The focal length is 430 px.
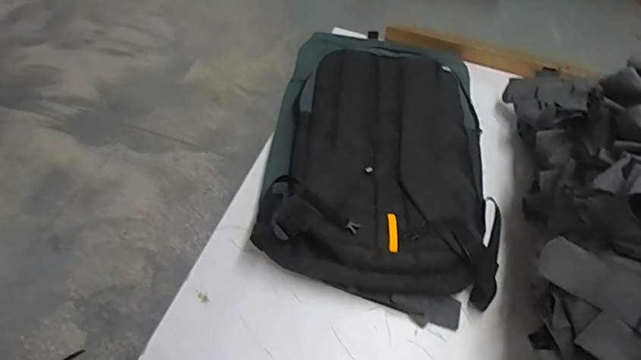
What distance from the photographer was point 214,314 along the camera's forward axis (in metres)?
0.630

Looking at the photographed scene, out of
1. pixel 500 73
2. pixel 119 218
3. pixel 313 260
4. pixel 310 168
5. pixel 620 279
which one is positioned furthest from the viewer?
pixel 119 218

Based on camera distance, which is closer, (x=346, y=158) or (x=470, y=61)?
(x=346, y=158)

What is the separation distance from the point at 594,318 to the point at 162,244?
5.291ft

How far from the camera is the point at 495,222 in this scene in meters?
0.643

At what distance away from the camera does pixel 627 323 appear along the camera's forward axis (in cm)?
42.9

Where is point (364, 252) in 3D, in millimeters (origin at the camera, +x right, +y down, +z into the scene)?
(63, 104, 618)

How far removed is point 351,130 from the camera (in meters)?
0.749

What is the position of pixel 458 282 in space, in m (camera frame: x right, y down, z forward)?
(0.198, 0.148, 0.621)

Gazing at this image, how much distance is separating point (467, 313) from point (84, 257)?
1513 mm

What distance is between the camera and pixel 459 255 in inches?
23.86

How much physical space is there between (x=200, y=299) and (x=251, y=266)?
87mm

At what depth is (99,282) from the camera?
1.656 meters

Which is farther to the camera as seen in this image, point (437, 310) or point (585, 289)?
point (437, 310)

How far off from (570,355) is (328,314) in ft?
1.005

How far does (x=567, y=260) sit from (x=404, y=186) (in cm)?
28.5

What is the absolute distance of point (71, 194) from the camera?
1.894m

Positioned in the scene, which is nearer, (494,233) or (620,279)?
(620,279)

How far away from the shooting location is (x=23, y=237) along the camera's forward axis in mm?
1791

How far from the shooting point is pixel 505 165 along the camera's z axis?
833 mm

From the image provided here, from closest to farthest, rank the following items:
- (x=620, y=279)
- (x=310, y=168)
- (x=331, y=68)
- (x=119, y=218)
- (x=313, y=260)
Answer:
(x=620, y=279), (x=313, y=260), (x=310, y=168), (x=331, y=68), (x=119, y=218)

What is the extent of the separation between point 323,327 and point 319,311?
0.078 feet

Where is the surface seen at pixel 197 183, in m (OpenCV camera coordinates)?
(-0.575, 0.016, 2.009)
